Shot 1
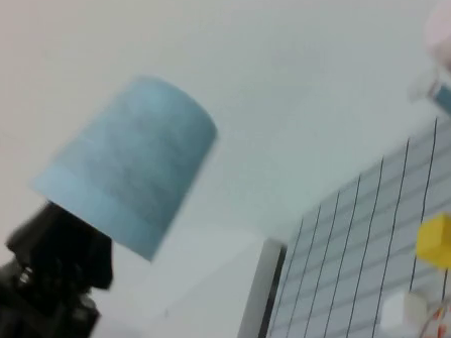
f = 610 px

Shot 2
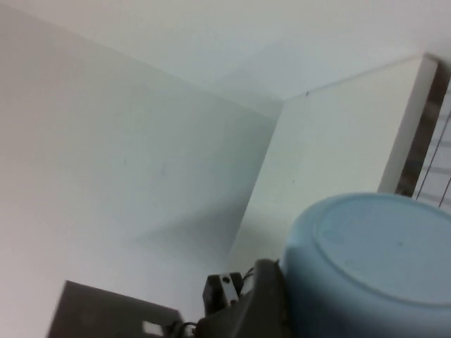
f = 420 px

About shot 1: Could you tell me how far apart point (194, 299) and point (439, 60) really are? About 68.4cm.
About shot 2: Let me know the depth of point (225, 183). About 97.8cm.
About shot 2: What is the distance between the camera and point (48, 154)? About 83.7cm.
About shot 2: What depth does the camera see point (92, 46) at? About 85.1cm.
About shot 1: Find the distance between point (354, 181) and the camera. About 75.4cm.
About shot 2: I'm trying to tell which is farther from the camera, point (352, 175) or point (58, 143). Point (58, 143).
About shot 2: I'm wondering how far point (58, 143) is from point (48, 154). About 3.0cm.
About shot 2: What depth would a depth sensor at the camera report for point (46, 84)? About 82.6cm.
